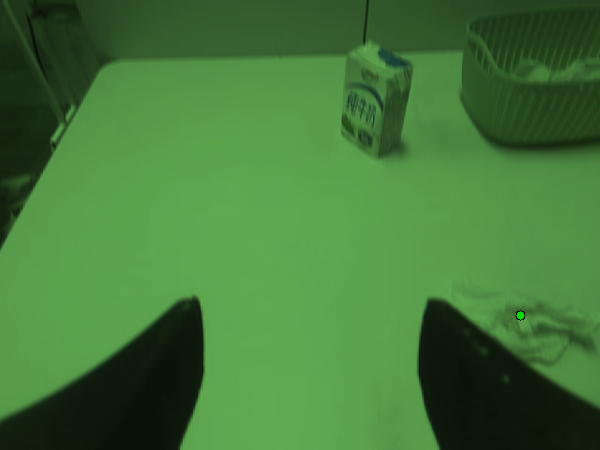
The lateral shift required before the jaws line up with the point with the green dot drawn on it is 16.8 cm to the right.
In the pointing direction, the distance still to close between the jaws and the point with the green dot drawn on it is 21.4 cm.
